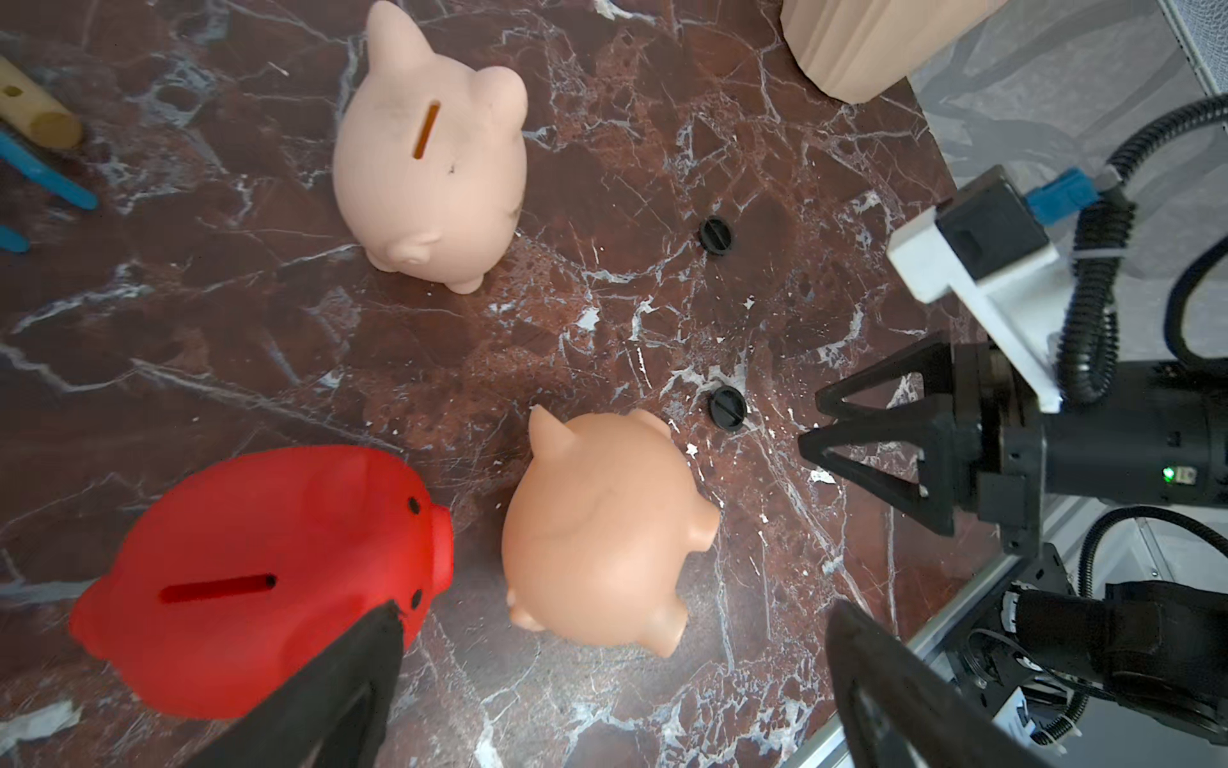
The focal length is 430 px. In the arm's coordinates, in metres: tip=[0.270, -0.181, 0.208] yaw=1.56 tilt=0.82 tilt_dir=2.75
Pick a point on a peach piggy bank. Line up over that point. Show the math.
Peach piggy bank: pixel (611, 516)
Spot straight below the gripper: (513, 564)
Offset right in the image ≈ 0.038 m
Offset up in the image ≈ 0.021 m
Image right, in the arm's axes = (cos(yaw), sin(yaw)) = (cos(1.56), sin(1.56)) = (0.011, 1.000)
Image up, in the arm's axes = (-sin(yaw), cos(yaw)) = (-1.000, 0.011)
Move = offset right · image right + offset up · image up = 0.038 · (0.011, 1.000) + 0.021 · (-1.000, 0.011) = (-0.021, 0.038) m
New position = tip + move = (0.270, -0.181) + (-0.021, 0.038) = (0.249, -0.143) m
Distance to move = √((-0.021)² + 0.038²) = 0.043 m
Lined up to begin with (within 0.02 m)? 0.043 ≥ 0.02, so no
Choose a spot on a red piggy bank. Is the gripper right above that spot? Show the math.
Red piggy bank: pixel (288, 539)
Spot straight below the gripper: (513, 564)
Offset right in the image ≈ -0.087 m
Offset up in the image ≈ 0.014 m
Image right, in the arm's axes = (cos(yaw), sin(yaw)) = (cos(1.56), sin(1.56)) = (0.011, 1.000)
Image up, in the arm's axes = (-sin(yaw), cos(yaw)) = (-1.000, 0.011)
Move = offset right · image right + offset up · image up = -0.087 · (0.011, 1.000) + 0.014 · (-1.000, 0.011) = (-0.015, -0.087) m
New position = tip + move = (0.270, -0.181) + (-0.015, -0.087) = (0.255, -0.268) m
Distance to move = √((-0.015)² + (-0.087)²) = 0.088 m
Lined up (within 0.02 m)? 0.088 ≥ 0.02, so no
